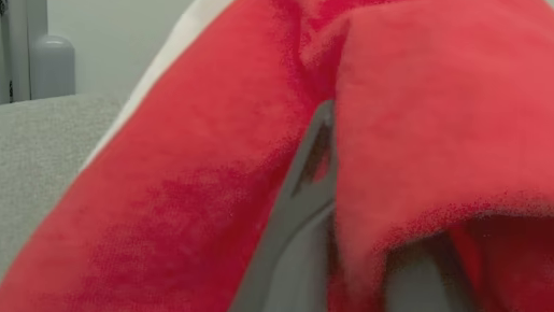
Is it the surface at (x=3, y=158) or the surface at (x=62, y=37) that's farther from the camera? The surface at (x=62, y=37) is more distant.
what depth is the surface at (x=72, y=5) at Approximately 0.549 m.
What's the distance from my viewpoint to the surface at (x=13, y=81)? It's 0.579 m away.
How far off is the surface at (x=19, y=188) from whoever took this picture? Estimated at 0.263 m.
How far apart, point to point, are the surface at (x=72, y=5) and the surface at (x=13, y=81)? Roughly 0.104 m in a straight line.
